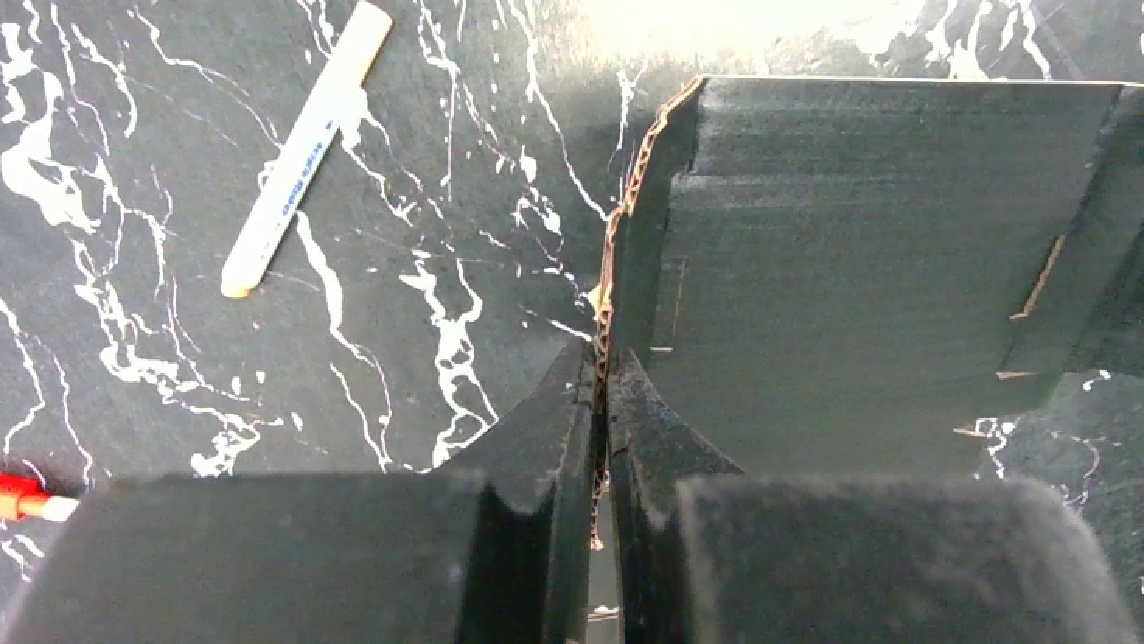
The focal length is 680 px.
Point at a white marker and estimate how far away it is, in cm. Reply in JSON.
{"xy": [364, 33], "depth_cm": 23.1}
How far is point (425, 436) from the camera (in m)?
0.28
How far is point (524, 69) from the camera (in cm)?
24.1
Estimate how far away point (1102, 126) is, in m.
0.18
